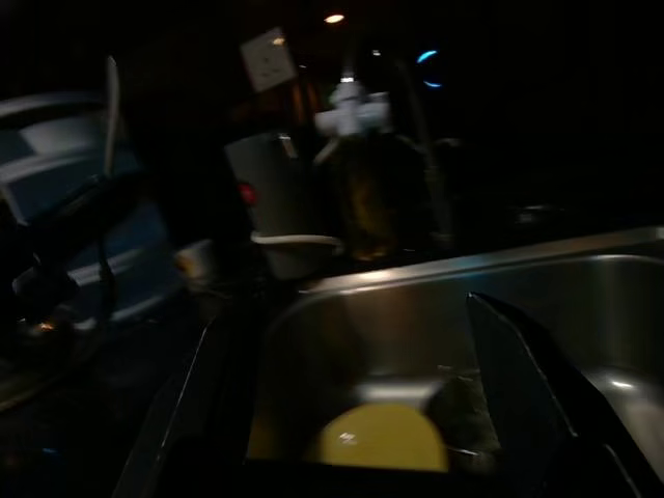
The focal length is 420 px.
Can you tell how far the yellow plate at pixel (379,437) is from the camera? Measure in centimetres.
51.8 centimetres

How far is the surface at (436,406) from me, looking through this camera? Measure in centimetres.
54.7 centimetres

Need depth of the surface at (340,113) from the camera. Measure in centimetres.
47.1 centimetres

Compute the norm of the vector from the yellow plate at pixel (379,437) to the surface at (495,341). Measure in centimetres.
47.7 centimetres

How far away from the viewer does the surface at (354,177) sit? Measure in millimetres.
626 millimetres

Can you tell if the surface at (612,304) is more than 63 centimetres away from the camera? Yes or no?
no

